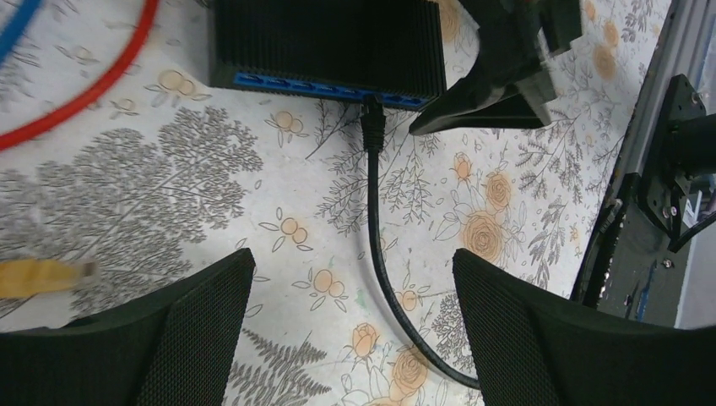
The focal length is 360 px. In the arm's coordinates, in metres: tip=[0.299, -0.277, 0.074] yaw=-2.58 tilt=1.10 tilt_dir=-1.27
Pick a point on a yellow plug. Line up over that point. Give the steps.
Yellow plug: at (43, 274)
Where the gripper would land: (304, 256)
Gap right in the image ≈ -0.112 m
Gap up in the image ≈ -0.009 m
Image right, in the arm's axes = (cos(yaw), sin(yaw)) = (cos(-2.58), sin(-2.58)) = (-0.846, -0.533)
Image up, in the arm's axes = (-sin(yaw), cos(yaw)) = (0.533, -0.846)
Move = gap right · image right + gap up · image up = -0.112 · (-0.846, -0.533) + (-0.009) · (0.533, -0.846) = (0.090, 0.067) m
Target = tip + move = (0.299, -0.277) + (0.090, 0.067) = (0.389, -0.210) m
Length of the move = √(0.090² + 0.067²) = 0.112 m
Lined up to begin with (within 0.02 m)? 0.112 ≥ 0.02, so no
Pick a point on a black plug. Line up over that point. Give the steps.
Black plug: at (372, 114)
Where the gripper would land: (304, 256)
Gap right in the image ≈ 0.032 m
Gap up in the image ≈ 0.083 m
Image right, in the arm's axes = (cos(yaw), sin(yaw)) = (cos(-2.58), sin(-2.58)) = (-0.846, -0.533)
Image up, in the arm's axes = (-sin(yaw), cos(yaw)) = (0.533, -0.846)
Move = gap right · image right + gap up · image up = 0.032 · (-0.846, -0.533) + 0.083 · (0.533, -0.846) = (0.017, -0.087) m
Target = tip + move = (0.299, -0.277) + (0.017, -0.087) = (0.316, -0.364) m
Length of the move = √(0.017² + (-0.087)²) = 0.089 m
Lined up to begin with (within 0.02 m)? 0.089 ≥ 0.02, so no
